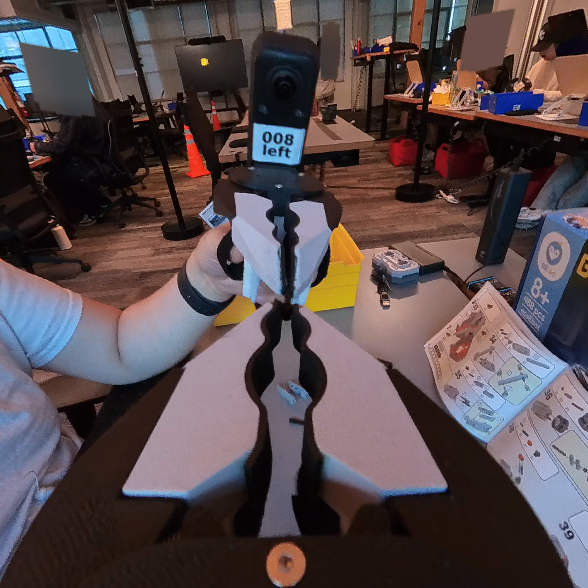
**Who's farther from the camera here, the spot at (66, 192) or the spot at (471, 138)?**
The spot at (471, 138)

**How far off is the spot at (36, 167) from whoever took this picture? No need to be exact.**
9 ft

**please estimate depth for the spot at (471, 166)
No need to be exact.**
12 ft

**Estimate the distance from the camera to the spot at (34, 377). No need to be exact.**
3 ft

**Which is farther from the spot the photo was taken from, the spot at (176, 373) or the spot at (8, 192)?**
The spot at (8, 192)

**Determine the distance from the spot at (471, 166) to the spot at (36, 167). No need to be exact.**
13 ft

